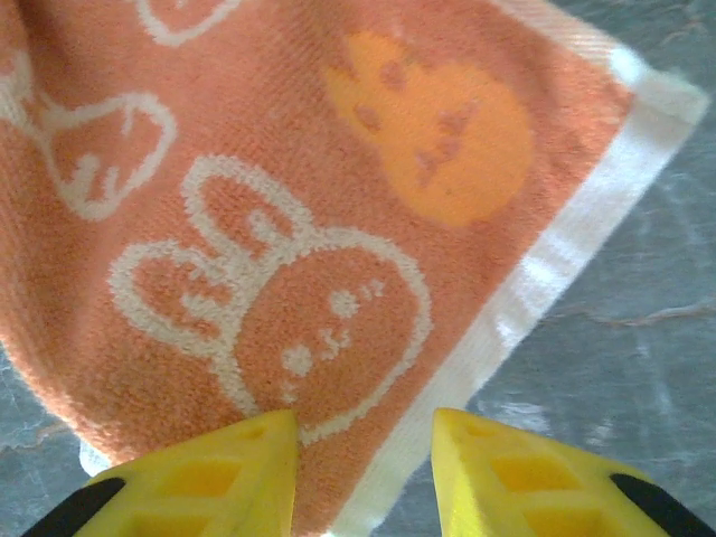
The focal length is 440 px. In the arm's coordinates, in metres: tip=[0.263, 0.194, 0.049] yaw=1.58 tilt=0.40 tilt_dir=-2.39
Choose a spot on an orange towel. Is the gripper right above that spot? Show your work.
Orange towel: pixel (317, 207)
Spot straight below the gripper: (380, 399)
Error right in the picture ≈ -0.017 m
Error up in the picture ≈ 0.046 m
Picture right, in the arm's axes = (cos(yaw), sin(yaw)) = (cos(1.58), sin(1.58)) = (-0.009, 1.000)
Picture up, in the arm's axes = (-sin(yaw), cos(yaw)) = (-1.000, -0.009)
Move = error right · picture right + error up · picture up = -0.017 · (-0.009, 1.000) + 0.046 · (-1.000, -0.009) = (-0.046, -0.017) m
Goal = tip + move = (0.263, 0.194) + (-0.046, -0.017) = (0.217, 0.177) m
Length of the move = √((-0.046)² + (-0.017)²) = 0.049 m
Lined up (within 0.02 m)? 0.049 ≥ 0.02, so no
